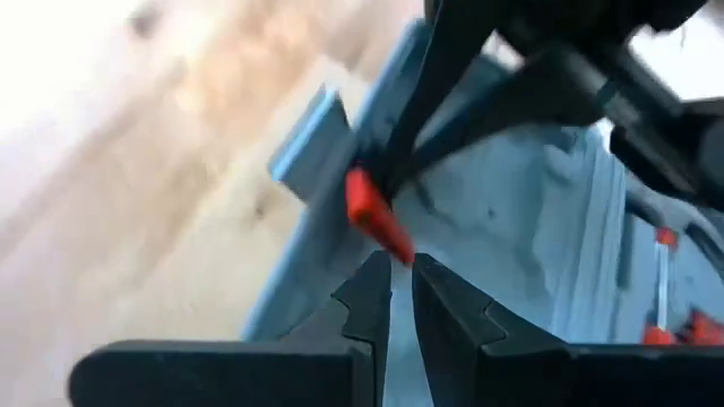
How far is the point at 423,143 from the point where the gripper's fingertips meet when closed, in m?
0.06

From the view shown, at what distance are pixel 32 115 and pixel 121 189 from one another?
47 millimetres

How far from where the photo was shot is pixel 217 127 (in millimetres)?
165

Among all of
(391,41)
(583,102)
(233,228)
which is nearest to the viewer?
(583,102)

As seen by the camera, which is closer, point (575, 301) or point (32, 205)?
point (32, 205)

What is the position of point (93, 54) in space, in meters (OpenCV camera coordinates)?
(-0.121, -0.067, 0.161)

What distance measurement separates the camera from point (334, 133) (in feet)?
0.48

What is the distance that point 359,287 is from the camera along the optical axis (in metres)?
0.08

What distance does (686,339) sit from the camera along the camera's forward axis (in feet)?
0.61

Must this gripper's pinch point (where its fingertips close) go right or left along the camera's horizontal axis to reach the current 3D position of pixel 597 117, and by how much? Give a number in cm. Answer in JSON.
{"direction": "right", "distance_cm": 7.0}

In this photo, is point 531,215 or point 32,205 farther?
point 531,215

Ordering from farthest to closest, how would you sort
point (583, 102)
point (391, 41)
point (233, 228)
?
1. point (391, 41)
2. point (233, 228)
3. point (583, 102)

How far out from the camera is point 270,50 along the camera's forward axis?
188 millimetres

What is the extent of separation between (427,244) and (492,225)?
37mm

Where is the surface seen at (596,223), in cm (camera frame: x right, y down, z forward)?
(12.0, 0.9, 18.8)

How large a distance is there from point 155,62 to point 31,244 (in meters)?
0.09

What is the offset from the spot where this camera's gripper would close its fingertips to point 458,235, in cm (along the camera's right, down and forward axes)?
(3.5, -0.5, 6.7)

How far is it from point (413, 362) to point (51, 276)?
0.465 feet

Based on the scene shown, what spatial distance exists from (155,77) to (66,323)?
0.11 meters

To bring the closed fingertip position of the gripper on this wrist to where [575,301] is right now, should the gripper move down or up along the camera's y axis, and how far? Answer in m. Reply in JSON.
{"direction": "down", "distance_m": 0.027}

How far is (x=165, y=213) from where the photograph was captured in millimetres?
149

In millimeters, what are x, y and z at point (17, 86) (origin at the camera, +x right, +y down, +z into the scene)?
(-142, -49, 149)

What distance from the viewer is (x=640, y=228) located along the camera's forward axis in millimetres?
197

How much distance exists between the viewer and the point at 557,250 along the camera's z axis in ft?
0.60

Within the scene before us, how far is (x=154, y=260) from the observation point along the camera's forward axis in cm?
14.2

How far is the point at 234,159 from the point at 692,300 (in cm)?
24.6

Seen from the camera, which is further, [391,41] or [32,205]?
[391,41]
